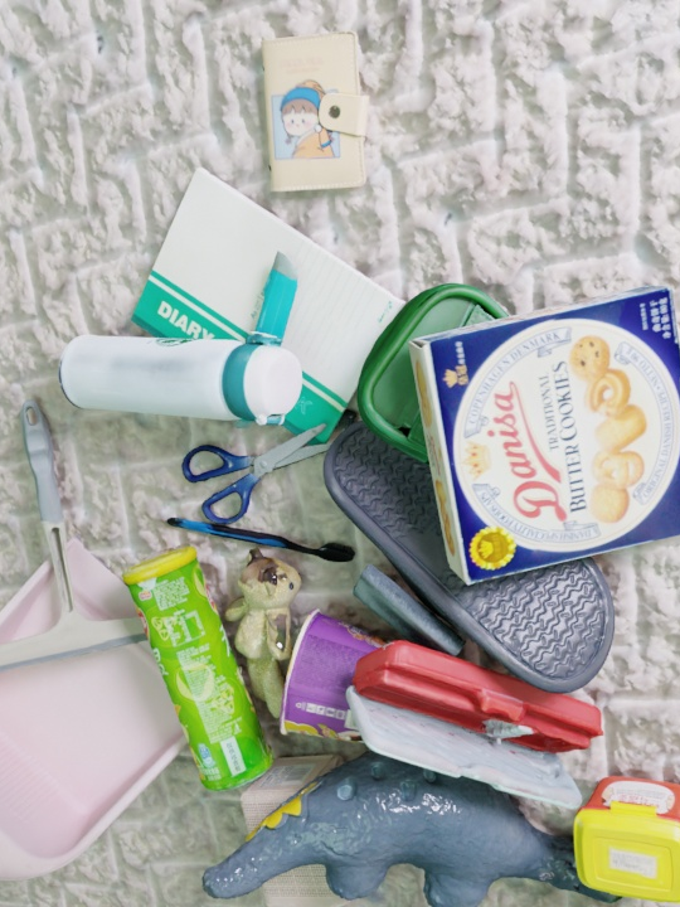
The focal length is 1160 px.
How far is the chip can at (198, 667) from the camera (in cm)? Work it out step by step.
Edges: (155, 556), (241, 786)
True span parallel to the image plane ≈ 22.2 cm
Span in pixels = √((241 - 155)² + (786 - 556)²) = 246 px
Distance from the camera = focal length × true span / span in pixels = 1160 × 22.2 / 246 = 104.7 cm
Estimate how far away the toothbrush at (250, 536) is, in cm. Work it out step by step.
Edges: (167, 523), (355, 554)
True span parallel to the image plane ≈ 17.1 cm
Span in pixels = √((355 - 167)² + (554 - 523)²) = 191 px
Distance from the camera = focal length × true span / span in pixels = 1160 × 17.1 / 191 = 103.9 cm
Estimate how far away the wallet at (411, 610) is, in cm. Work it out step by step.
Edges: (359, 573), (456, 656)
True span parallel to the image plane ≈ 10.4 cm
Span in pixels = √((456 - 359)² + (656 - 573)²) = 128 px
Distance from the camera = focal length × true span / span in pixels = 1160 × 10.4 / 128 = 94.2 cm
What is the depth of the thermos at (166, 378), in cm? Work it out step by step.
Edges: (59, 369), (302, 384)
True span parallel to the image plane ≈ 20.2 cm
Span in pixels = √((302 - 59)² + (384 - 369)²) = 243 px
Distance from the camera = focal length × true span / span in pixels = 1160 × 20.2 / 243 = 96.4 cm
